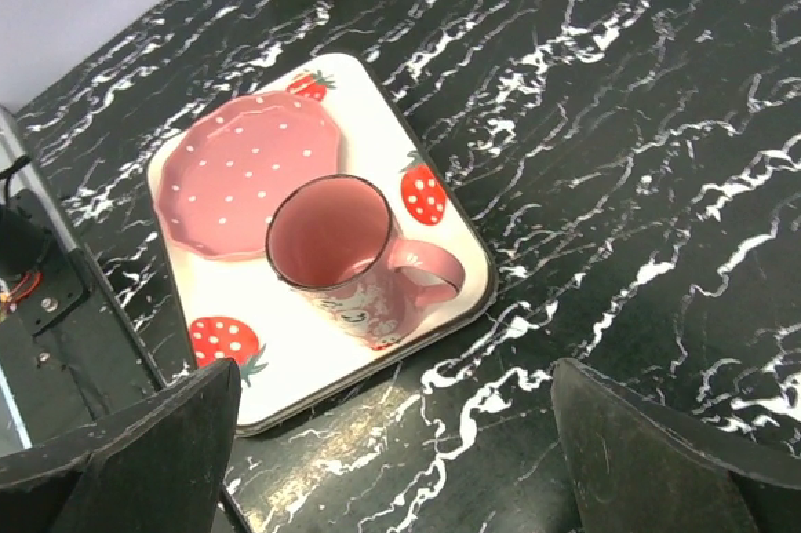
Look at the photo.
Quick question, how long is the cup (mm)? Answer in a sentence.
=> The physical length of the cup comes to roughly 133mm.
is the cup thinner than 41mm across
=> No
What's the camera's distance to the cup (mm)? Answer in a sentence.
=> The distance between the camera and the cup comes out to 400mm.
